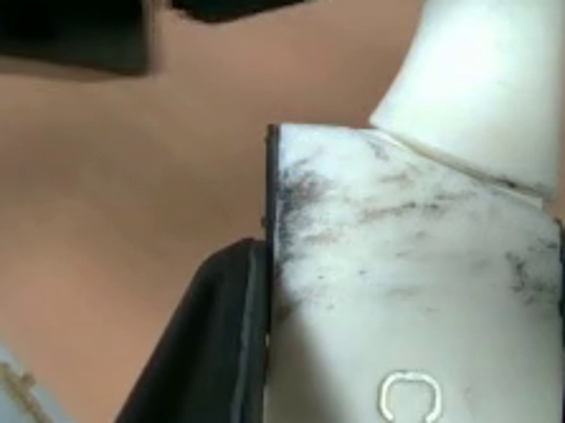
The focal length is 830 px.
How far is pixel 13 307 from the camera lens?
57.0 cm

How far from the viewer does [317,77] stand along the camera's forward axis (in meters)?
0.732

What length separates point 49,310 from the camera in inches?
22.19

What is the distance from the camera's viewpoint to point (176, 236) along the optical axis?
60.1cm

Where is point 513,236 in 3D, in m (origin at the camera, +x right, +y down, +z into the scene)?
(0.034, 0.004, 0.121)

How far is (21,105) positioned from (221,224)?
263 mm

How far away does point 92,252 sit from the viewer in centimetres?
60.2

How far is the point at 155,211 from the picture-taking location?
0.626 m

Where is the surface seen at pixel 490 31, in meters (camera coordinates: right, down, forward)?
(0.032, -0.027, 0.127)

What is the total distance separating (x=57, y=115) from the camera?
0.740m

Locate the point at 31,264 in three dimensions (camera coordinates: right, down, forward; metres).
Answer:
(-0.176, 0.039, 0.599)

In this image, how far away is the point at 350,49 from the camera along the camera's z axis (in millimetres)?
757

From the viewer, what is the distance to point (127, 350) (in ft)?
1.725
